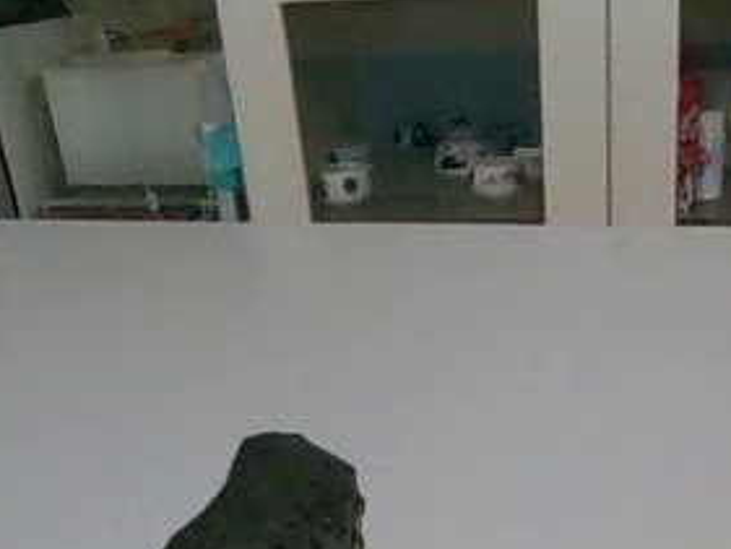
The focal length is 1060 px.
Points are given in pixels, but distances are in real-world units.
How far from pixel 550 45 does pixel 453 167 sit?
16.6 cm

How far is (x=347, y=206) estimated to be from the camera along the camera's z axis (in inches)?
41.80

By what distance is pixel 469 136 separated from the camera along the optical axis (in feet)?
3.412

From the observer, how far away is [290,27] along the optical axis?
3.299ft

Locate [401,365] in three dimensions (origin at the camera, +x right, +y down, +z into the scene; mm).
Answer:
(16, 40, 457)

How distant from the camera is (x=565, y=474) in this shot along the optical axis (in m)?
0.355

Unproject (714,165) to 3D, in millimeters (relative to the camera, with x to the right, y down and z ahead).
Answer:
(324, -102, 966)

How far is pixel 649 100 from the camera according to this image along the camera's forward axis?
0.935 meters

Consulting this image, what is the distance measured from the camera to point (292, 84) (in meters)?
1.008

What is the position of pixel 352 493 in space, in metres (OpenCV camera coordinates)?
(-0.001, 0.021, 0.102)

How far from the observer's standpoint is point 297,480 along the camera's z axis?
0.093 metres

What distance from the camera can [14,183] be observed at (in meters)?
1.407

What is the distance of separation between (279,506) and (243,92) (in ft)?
3.148

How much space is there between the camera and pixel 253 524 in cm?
8.3
